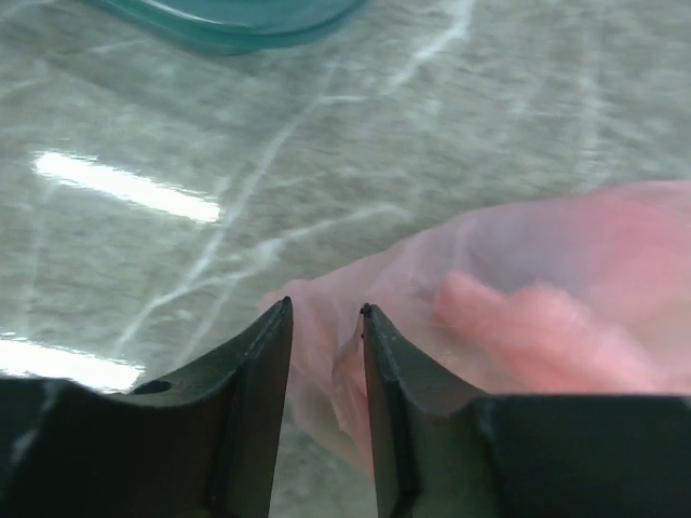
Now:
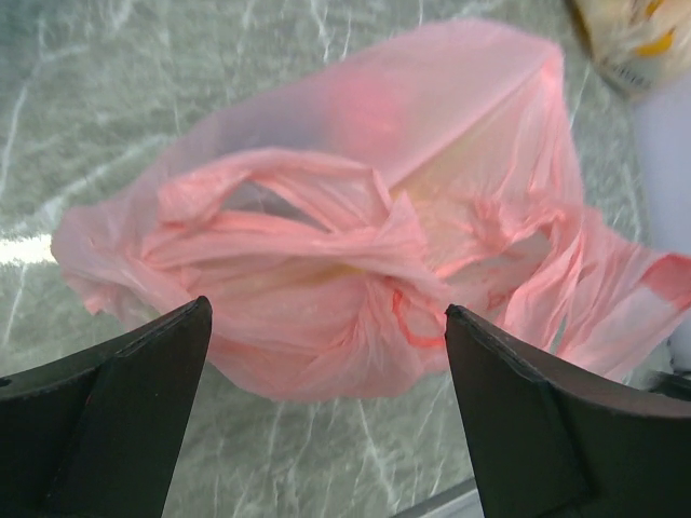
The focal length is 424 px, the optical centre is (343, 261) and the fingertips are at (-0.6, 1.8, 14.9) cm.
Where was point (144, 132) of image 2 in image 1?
[378, 196]
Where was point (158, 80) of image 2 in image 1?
[412, 148]
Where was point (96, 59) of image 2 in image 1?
[364, 112]
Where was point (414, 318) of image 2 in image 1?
out of view
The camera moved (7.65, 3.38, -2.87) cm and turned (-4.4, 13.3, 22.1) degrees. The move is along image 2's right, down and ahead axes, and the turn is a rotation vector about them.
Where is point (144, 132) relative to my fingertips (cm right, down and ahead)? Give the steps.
In image 1: (378, 196)
Lens distortion: small
Without the rotation = (378, 196) rotated by (4.4, -13.3, -22.1) degrees = (247, 172)
Shift in x = 247 - 144 = 103 px
Pixels from centre = 247 - 343 = -96 px
Depth = (focal length * move right - pixels from centre * move ahead) / shift = (424 * 7.65 - (-96) * (-2.87)) / 103 = (3243.6 - 275.52) / 103 = 2968.08 / 103 = 28.8 cm
Right of the camera: about -13.7 cm
Down from the camera: about -8.9 cm
Offset = (right, down, depth) - fingertips = (-13.7, -8.9, 28.8) - (-0.6, 1.8, 14.9) = (-13.1, -10.7, 13.9) cm
Between the fingers? no
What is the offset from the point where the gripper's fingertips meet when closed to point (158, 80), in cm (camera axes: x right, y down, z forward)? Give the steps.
In image 1: (412, 148)
Lens distortion: small
Without the rotation = (412, 148) rotated by (4.4, -13.3, -22.1) degrees = (261, 114)
Shift in x = 261 - 158 = 103 px
Pixels from centre = 261 - 343 = -82 px
Depth = (focal length * move right - pixels from centre * move ahead) / shift = (424 * 7.65 - (-82) * (-2.87)) / 103 = (3243.6 - 235.34) / 103 = 3008.26 / 103 = 29.2 cm
Right of the camera: about -12.9 cm
Down from the camera: about -12.6 cm
Offset = (right, down, depth) - fingertips = (-12.9, -12.6, 29.2) - (-0.6, 1.8, 14.9) = (-12.3, -14.4, 14.3) cm
Between the fingers? no
